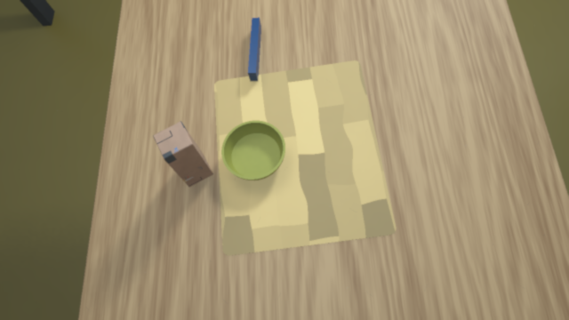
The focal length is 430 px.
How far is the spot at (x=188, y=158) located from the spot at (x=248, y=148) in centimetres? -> 10.9
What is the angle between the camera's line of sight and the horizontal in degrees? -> 67
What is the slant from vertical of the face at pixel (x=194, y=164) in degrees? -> 0
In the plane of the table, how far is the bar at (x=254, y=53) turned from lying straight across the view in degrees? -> 88
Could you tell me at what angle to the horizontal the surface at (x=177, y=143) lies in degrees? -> 0
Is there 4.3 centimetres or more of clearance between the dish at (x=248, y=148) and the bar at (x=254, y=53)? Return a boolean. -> true
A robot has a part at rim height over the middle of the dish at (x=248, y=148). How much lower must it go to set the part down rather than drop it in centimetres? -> 2.2
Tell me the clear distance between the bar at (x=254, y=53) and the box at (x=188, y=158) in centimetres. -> 14.5
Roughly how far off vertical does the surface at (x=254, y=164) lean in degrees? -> 90
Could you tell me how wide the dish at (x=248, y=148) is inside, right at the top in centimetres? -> 8.7
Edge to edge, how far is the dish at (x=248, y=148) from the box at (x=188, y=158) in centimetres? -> 2.2
